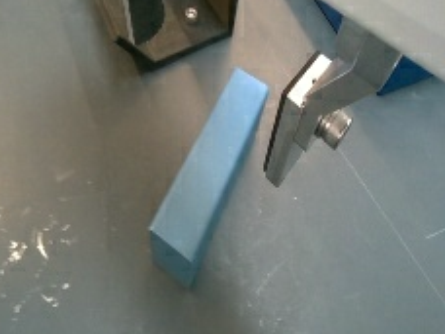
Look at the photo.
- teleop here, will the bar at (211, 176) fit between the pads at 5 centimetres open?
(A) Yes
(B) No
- (A) Yes
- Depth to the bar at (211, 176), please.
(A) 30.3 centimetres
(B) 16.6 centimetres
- (B) 16.6 centimetres
